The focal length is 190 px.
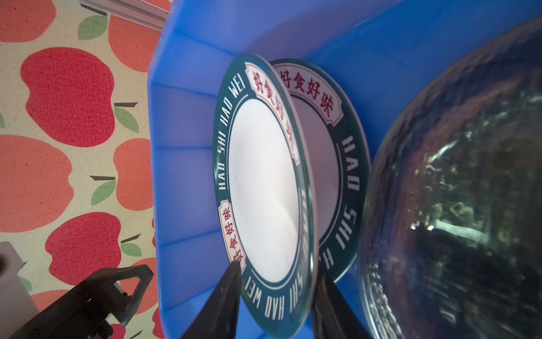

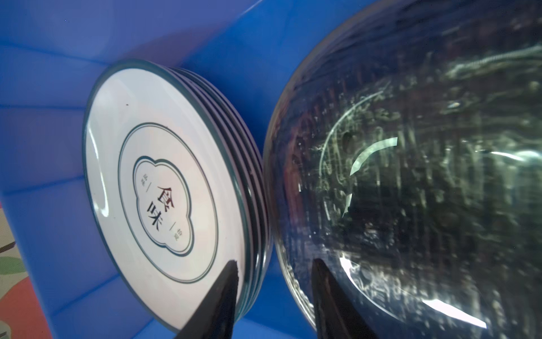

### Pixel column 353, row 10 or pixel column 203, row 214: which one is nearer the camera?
Pixel column 353, row 10

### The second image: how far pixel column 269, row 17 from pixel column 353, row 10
1.7 inches

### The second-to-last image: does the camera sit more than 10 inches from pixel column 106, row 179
Yes

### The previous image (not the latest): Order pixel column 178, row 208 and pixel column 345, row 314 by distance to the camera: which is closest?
Pixel column 345, row 314

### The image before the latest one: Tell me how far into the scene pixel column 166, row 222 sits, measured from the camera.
7.7 inches

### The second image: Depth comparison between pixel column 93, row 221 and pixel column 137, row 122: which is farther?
Pixel column 93, row 221

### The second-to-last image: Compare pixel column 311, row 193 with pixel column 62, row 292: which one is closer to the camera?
Pixel column 311, row 193

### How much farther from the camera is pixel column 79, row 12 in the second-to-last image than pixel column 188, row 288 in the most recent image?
9.1 inches

